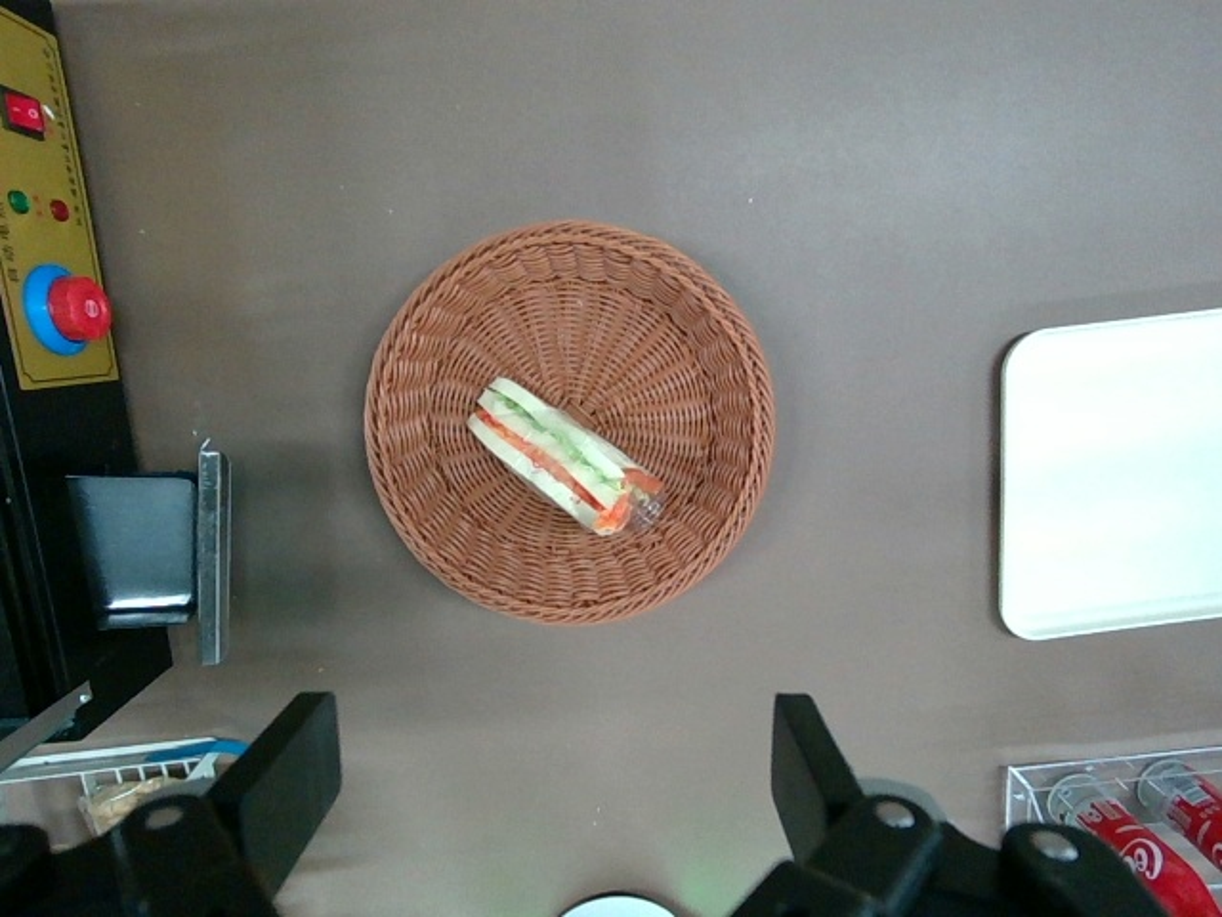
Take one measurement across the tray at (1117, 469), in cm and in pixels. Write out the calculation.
Actual span ≈ 26.4 cm
Opposite edges: (1109, 321), (1109, 631)
Span in pixels = 631 − 321 = 310 px
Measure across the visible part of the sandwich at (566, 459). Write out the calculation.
Actual span ≈ 5.3 cm
Opposite edges: (540, 493), (589, 430)
Span in pixels = √((589 − 540)² + (493 − 430)²) = 80 px
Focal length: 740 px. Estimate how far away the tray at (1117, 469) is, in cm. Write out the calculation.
Distance from the camera = focal length × actual span / span in pixels = 740 × 26.4 / 310 = 63.0 cm
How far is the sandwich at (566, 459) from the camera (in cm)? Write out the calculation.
Distance from the camera = focal length × actual span / span in pixels = 740 × 5.3 / 80 = 49.0 cm
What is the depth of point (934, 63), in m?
0.533
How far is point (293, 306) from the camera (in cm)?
55.5
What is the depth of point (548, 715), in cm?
64.2
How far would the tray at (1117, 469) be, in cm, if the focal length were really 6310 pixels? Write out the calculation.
Distance from the camera = focal length × actual span / span in pixels = 6310 × 26.4 / 310 = 537.4 cm
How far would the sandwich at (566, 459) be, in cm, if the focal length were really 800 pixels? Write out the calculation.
Distance from the camera = focal length × actual span / span in pixels = 800 × 5.3 / 80 = 53.0 cm
